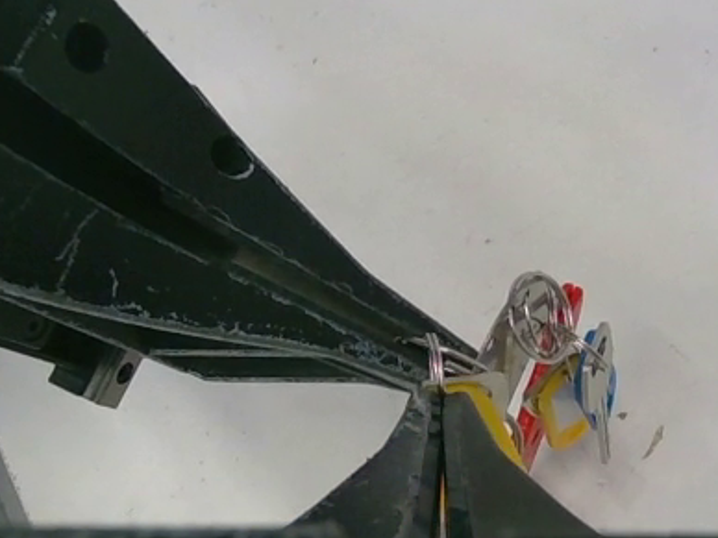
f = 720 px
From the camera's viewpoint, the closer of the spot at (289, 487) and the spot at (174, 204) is the spot at (174, 204).
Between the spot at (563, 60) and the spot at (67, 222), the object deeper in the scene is the spot at (563, 60).
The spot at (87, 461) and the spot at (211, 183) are 265 mm apart.
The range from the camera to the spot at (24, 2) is 122 mm.
